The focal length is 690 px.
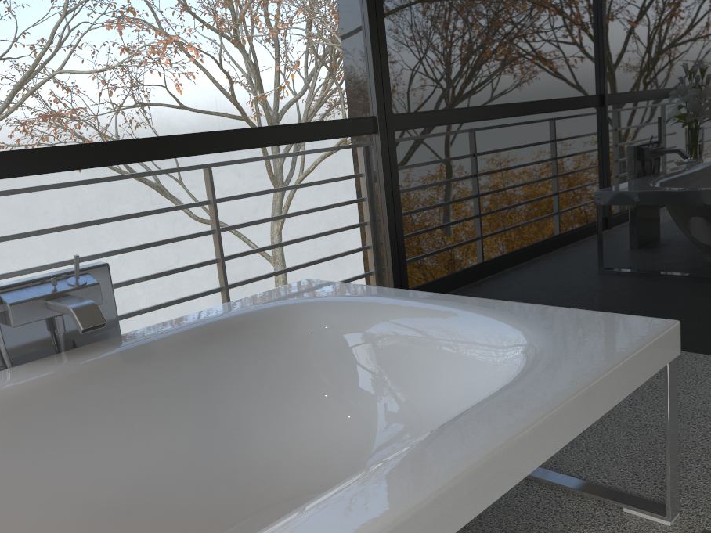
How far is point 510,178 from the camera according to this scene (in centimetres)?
324

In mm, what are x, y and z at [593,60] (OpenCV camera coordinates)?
(971, -842, 2862)

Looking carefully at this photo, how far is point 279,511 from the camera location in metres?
1.90

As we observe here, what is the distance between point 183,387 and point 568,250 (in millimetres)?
1886

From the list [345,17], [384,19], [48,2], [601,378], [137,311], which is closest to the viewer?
[601,378]

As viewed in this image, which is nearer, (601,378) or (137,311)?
(601,378)

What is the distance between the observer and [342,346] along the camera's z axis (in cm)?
215

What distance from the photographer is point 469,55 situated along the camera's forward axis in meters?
3.25

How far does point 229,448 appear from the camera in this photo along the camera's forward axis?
199cm

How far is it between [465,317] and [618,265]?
134 centimetres

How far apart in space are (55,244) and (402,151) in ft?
6.59

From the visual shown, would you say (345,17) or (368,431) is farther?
(345,17)

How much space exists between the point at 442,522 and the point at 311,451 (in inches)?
42.5

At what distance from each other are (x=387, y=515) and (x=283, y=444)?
1140mm

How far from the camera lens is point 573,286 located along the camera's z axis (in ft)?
10.3

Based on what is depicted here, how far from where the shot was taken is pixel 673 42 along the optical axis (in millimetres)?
2641

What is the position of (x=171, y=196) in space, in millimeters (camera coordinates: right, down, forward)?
(-4611, -1742, 17247)

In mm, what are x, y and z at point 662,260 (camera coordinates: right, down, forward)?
(1243, -25, 2840)

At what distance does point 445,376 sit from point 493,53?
5.96 ft

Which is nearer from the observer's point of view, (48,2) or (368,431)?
(368,431)

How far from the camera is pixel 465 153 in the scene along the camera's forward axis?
3.38 meters

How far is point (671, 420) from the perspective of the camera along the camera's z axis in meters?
1.67

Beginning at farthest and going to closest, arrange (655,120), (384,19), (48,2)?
(48,2) > (384,19) > (655,120)
